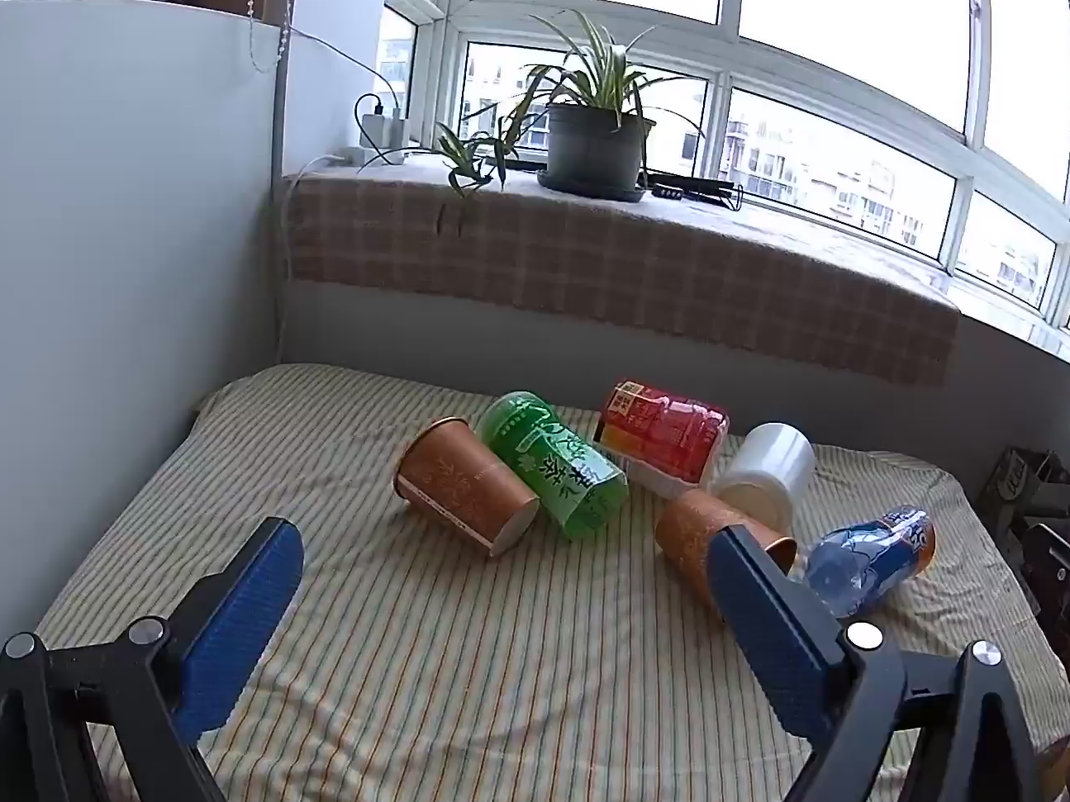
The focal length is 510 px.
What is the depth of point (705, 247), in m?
0.519
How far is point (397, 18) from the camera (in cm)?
86.6
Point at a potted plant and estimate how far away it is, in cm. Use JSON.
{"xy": [593, 148], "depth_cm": 57.1}
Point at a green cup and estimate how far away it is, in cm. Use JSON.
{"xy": [556, 470], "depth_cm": 34.5}
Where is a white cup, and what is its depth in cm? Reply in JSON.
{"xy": [767, 474], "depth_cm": 33.0}
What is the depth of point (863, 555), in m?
0.265
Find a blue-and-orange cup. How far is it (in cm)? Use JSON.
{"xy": [874, 552], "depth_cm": 26.6}
